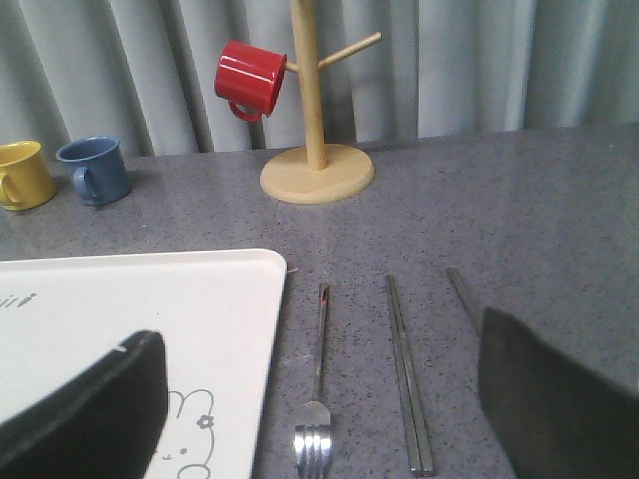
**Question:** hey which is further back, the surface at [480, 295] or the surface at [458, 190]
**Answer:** the surface at [458, 190]

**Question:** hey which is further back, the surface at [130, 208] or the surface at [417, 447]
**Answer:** the surface at [130, 208]

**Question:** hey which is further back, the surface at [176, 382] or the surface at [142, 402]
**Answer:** the surface at [176, 382]

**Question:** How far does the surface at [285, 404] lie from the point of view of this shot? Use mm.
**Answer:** approximately 350 millimetres

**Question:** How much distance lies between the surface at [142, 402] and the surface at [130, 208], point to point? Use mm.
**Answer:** approximately 550 millimetres

